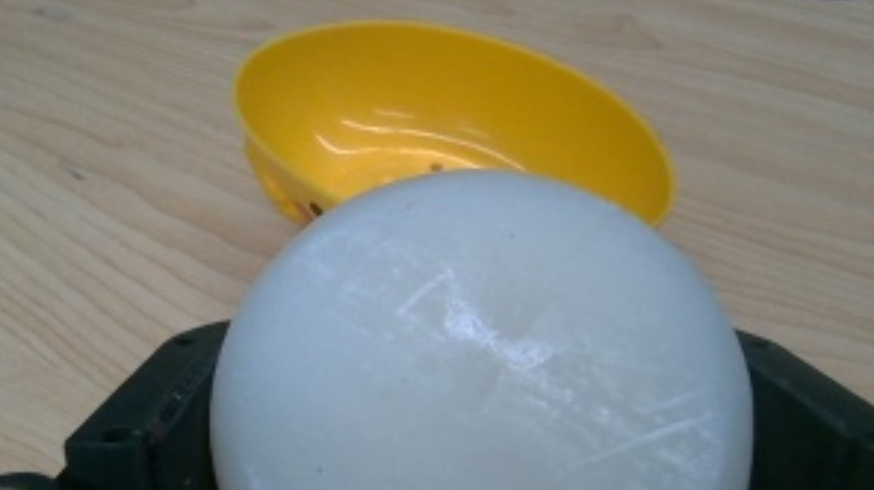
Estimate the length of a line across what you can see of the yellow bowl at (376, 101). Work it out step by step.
Actual size ≈ 10.9 cm
Edge pixels: (243, 120), (644, 123)
Apparent size = √((644 − 243)² + (123 − 120)²) = 401 px
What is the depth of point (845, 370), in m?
0.18
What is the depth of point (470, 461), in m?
0.07
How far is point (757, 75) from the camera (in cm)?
25.6
